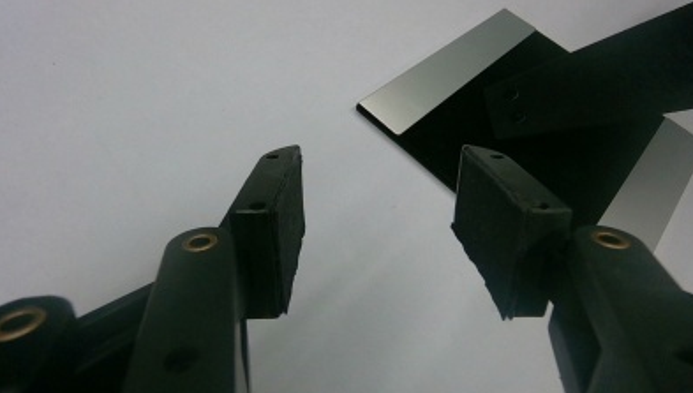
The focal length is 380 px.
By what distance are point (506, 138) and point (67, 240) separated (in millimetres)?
210

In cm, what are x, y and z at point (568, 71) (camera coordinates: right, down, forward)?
(10.9, -6.1, 18.3)

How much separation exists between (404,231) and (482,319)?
1.93 inches

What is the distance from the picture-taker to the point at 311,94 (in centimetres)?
20.8

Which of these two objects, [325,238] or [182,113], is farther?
[182,113]

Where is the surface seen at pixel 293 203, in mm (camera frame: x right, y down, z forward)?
(-14, 2, 100)

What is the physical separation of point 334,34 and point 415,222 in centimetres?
13.4

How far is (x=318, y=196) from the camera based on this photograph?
0.576 ft

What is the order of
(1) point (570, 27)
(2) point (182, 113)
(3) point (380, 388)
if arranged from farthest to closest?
1. (1) point (570, 27)
2. (2) point (182, 113)
3. (3) point (380, 388)

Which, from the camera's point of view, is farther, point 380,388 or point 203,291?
point 380,388

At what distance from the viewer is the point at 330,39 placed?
9.22 inches

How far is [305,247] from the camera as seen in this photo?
0.162 meters

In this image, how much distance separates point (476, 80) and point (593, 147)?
3.07 inches

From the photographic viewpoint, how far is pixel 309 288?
0.153 meters

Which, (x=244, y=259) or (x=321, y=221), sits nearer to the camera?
(x=244, y=259)

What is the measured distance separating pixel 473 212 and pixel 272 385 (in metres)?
0.091

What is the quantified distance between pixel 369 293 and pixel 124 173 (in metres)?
0.116

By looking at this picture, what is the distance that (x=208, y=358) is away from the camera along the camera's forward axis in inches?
2.04

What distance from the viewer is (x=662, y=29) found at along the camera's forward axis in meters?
0.153

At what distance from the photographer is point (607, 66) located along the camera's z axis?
0.170 m

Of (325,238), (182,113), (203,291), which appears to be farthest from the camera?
(182,113)

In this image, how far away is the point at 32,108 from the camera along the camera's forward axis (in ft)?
0.577

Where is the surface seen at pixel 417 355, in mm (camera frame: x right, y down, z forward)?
(27, 61, 146)
